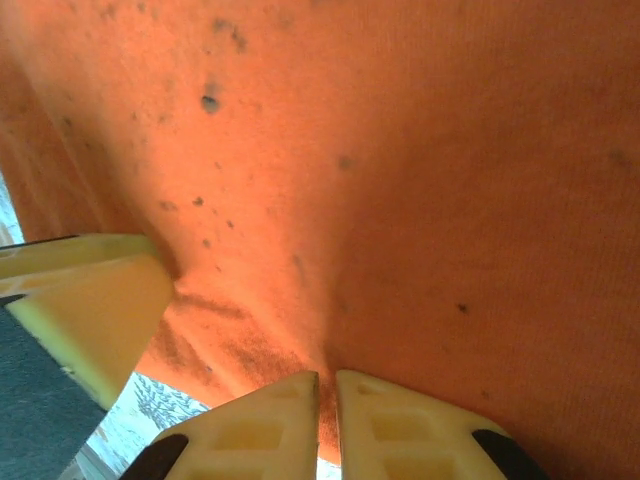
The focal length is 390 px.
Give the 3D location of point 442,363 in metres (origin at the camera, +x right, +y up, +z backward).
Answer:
(0.023, -0.024, -0.075)

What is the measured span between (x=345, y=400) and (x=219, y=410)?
0.077 feet

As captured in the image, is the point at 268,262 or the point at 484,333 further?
the point at 268,262

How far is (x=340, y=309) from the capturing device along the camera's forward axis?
8.6 cm

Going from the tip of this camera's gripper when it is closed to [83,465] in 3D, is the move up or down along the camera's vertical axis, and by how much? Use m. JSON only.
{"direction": "down", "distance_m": 0.302}

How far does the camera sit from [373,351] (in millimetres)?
85

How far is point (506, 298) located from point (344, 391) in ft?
0.119

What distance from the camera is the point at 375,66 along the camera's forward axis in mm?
64

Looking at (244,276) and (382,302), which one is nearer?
(382,302)

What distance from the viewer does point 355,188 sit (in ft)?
0.245

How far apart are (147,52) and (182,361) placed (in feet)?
0.348

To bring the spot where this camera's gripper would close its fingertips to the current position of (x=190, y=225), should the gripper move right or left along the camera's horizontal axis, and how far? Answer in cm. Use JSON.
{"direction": "left", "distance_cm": 3.8}

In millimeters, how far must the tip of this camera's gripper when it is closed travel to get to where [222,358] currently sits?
44

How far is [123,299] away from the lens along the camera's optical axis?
106mm

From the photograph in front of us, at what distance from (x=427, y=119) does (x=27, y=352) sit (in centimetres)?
9.9

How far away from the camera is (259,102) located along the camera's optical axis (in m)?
0.081

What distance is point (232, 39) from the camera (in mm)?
78

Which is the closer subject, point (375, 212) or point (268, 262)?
point (375, 212)

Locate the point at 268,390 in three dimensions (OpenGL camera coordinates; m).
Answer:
(-0.011, -0.031, -0.079)

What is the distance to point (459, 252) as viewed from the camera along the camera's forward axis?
67 mm

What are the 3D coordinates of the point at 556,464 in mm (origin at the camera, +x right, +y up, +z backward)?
(41, -40, -68)

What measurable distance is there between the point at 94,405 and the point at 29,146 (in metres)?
0.115

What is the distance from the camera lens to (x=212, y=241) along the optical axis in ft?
0.347

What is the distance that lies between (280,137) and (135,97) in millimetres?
49

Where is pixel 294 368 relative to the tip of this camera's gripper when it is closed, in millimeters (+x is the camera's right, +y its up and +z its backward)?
(-9, 2, -10)
